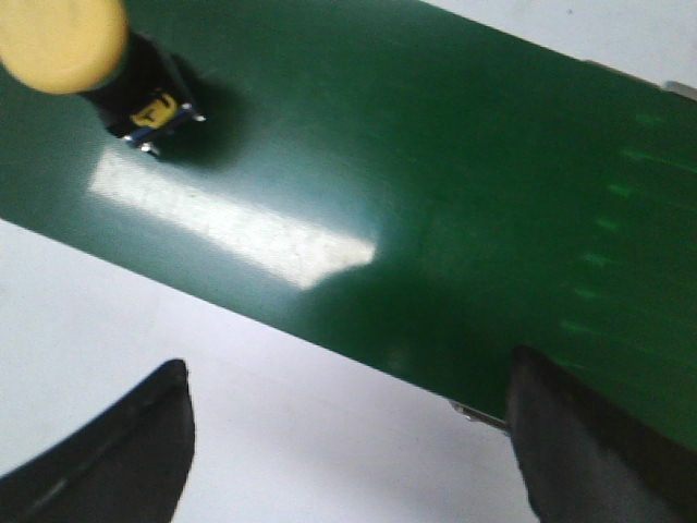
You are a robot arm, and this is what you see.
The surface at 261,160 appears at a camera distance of twenty-two centimetres.
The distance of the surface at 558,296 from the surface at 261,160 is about thirteen centimetres.
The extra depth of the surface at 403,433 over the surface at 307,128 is six centimetres.
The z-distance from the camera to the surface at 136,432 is nine centimetres.
